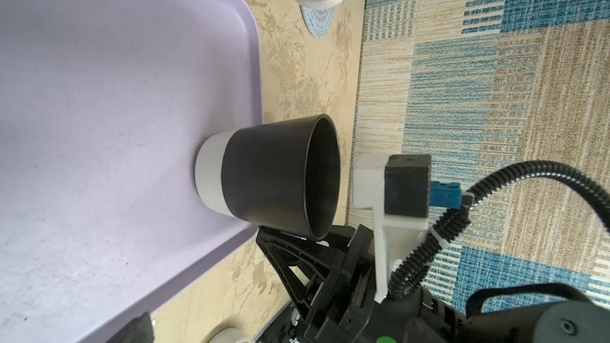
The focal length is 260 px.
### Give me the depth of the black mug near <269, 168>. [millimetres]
That's 176 millimetres.

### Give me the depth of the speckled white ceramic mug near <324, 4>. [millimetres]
That's 225 millimetres.

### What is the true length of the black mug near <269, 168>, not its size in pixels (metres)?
Around 0.12 metres, longest side.

